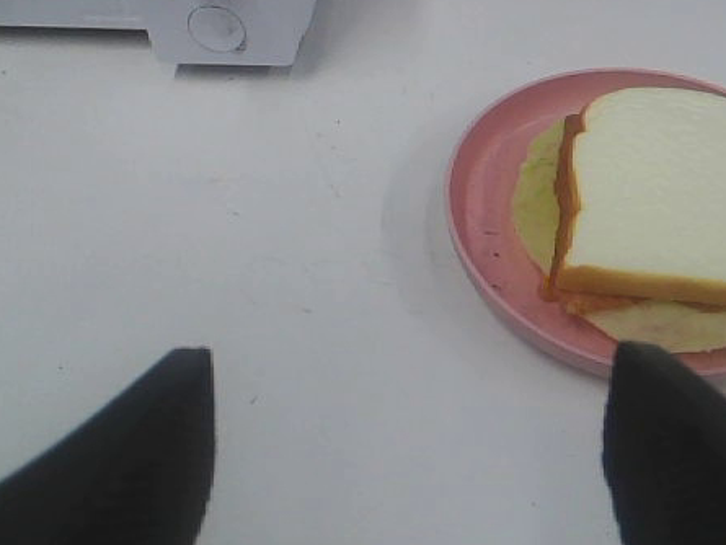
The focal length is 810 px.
What would you say the width of the round button located at column 219, row 31 is? Answer: About 3.5cm
How much distance separates the camera from the round button located at column 219, row 31? Answer: About 51.5cm
How far apart, point to point, are the round button located at column 219, row 31 and the pink plate located at column 491, row 150? Answer: About 18.9cm
Which one is more in the foreground, the pink plate or the sandwich? Answer: The sandwich
